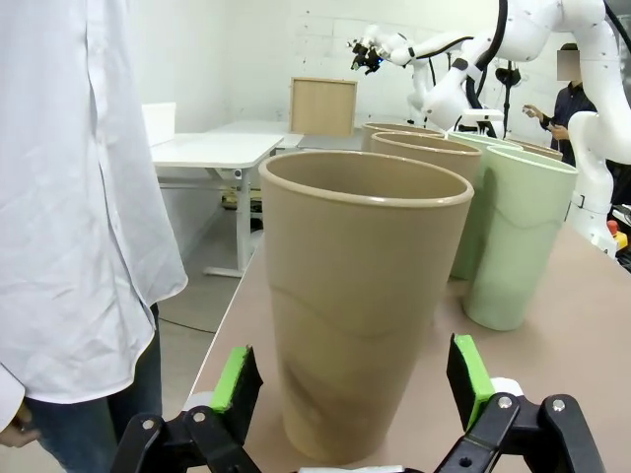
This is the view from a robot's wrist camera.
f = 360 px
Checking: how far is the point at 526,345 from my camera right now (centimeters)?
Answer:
28 cm
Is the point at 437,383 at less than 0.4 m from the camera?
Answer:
yes
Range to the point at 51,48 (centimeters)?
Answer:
22 cm
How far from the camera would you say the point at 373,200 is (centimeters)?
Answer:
10 cm
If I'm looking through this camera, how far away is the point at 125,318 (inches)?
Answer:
14 in
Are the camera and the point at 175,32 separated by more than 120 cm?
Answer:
yes
